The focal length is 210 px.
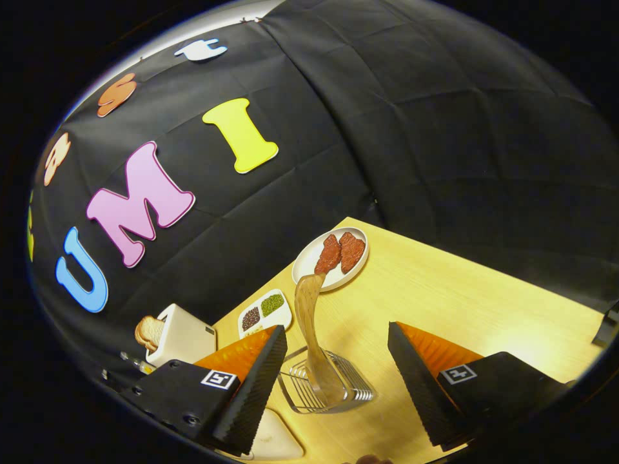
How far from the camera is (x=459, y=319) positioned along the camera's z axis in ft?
0.677

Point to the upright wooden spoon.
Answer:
(311, 323)

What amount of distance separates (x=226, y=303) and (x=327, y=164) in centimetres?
71.4

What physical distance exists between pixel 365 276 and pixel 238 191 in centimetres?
50.2

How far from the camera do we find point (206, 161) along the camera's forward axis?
58.5 cm

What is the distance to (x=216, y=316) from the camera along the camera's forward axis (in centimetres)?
65.3

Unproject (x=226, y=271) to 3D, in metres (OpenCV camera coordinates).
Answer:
(-0.289, 0.151, 0.662)

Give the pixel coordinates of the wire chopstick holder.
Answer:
(360, 394)

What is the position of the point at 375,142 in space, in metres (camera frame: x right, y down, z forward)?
(0.247, -0.399, 0.708)

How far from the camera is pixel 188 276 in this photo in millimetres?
602

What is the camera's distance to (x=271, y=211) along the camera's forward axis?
0.709 metres

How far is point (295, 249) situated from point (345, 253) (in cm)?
33.1

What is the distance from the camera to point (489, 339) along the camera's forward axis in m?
0.150

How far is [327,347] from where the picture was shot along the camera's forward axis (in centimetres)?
30.2

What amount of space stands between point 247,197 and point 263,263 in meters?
0.264

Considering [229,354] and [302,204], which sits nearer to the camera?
[229,354]

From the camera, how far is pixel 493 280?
0.213 metres

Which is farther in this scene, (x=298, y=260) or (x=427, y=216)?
(x=427, y=216)

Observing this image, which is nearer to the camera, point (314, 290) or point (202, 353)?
point (314, 290)
